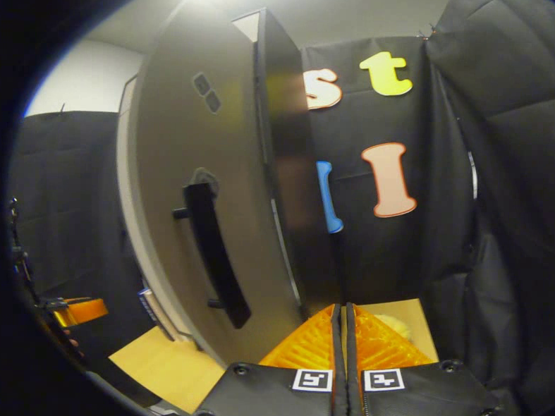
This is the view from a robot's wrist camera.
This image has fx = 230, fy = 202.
Is the gap between the camera and point <272, 367> smaller than 4.1 cm?
1) Yes
2) No
Answer: 2
how far between point <398, 208> and point <430, 149>
1) 52.9 cm
2) 91.5 cm
3) 30.5 cm
Answer: 3
Report the depth value at point <360, 346>.
1) 7.8 cm
2) 13.3 cm
3) 4.6 cm
Answer: 1
From the camera's viewpoint, is point <288, 351> closer in than point <398, 208>?
1) Yes
2) No
Answer: 1
